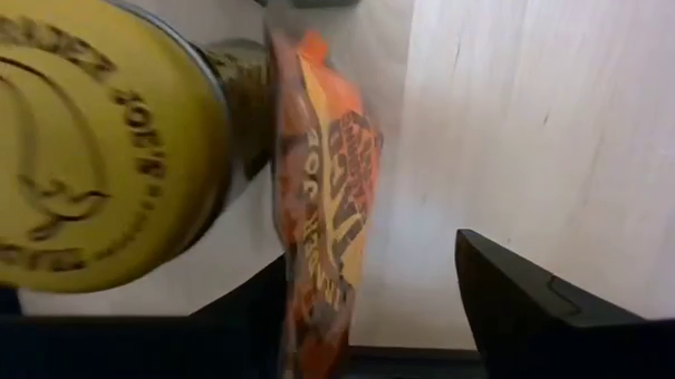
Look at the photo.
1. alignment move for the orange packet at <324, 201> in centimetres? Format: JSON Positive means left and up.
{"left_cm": 1.7, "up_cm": 2.6}
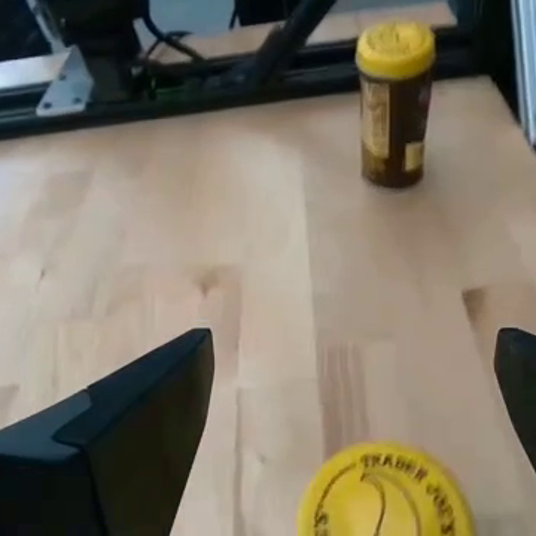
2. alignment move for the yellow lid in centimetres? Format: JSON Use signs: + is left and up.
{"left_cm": -1.2, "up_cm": -4.7}
